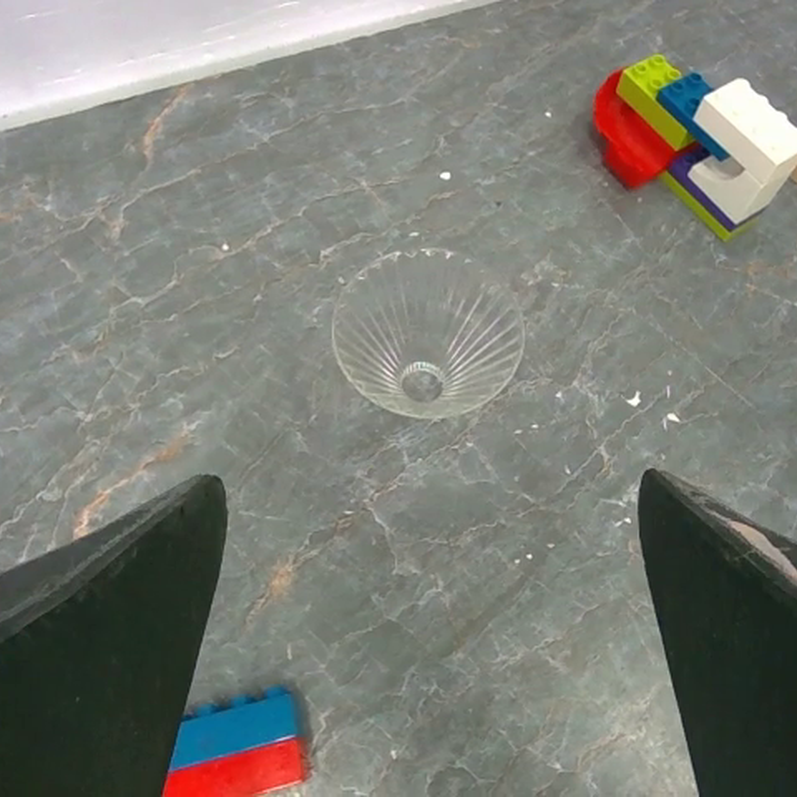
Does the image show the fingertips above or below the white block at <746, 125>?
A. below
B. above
A.
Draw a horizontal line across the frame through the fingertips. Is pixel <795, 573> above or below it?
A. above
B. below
B.
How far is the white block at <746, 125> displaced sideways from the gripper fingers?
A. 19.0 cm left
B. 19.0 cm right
B.
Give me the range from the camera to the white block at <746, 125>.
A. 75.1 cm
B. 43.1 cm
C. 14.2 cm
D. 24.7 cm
B.
